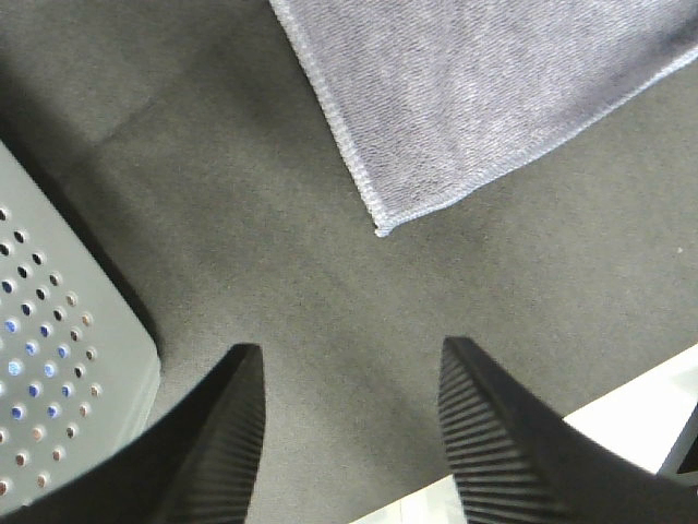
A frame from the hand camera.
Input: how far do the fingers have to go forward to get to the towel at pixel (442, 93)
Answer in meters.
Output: 0.119 meters.
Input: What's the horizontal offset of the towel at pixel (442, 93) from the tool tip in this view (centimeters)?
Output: Right 4.0 centimeters.
